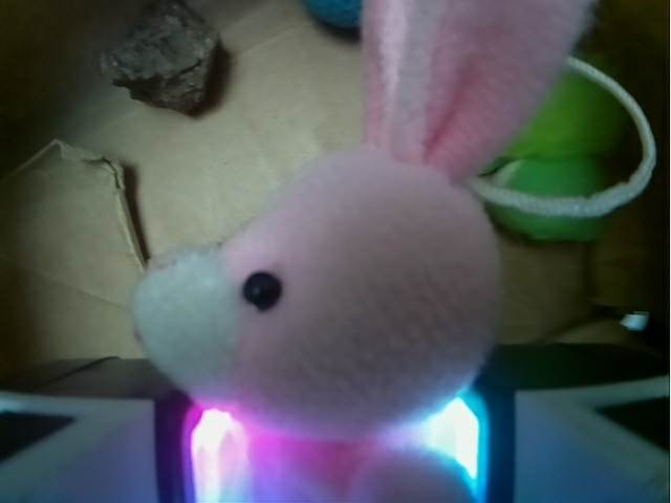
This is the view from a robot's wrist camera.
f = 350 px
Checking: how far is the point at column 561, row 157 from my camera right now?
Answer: 10.6cm
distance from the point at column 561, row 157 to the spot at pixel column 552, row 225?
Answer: 2.3cm
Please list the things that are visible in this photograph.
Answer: A pink plush bunny, a brown rock-like lump, rounded green items, a white looped cord, part of a blue item and brown cardboard are visible.
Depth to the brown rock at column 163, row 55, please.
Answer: 10.1cm
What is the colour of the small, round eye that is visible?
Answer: It is black.
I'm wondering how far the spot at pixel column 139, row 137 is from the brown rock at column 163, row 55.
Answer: 3.4cm
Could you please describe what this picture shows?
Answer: The picture shows a pink plush bunny close to the camera, between the gripper's jaws and lit by pink and blue light, with a few other items on a cardboard surface behind it.
